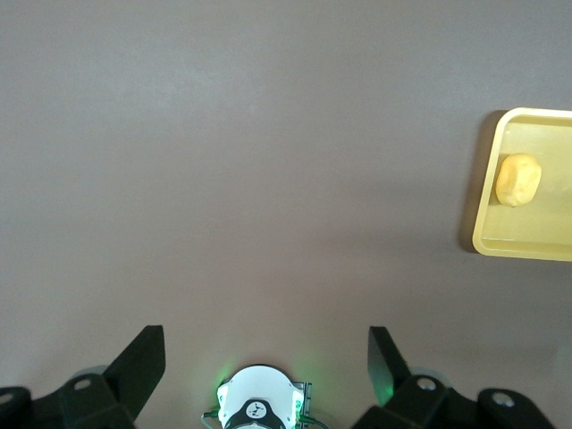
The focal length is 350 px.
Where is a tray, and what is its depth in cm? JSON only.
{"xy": [533, 230], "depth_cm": 63.4}
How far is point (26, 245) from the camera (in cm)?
68.5
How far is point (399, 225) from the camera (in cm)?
64.3
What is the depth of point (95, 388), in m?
0.10
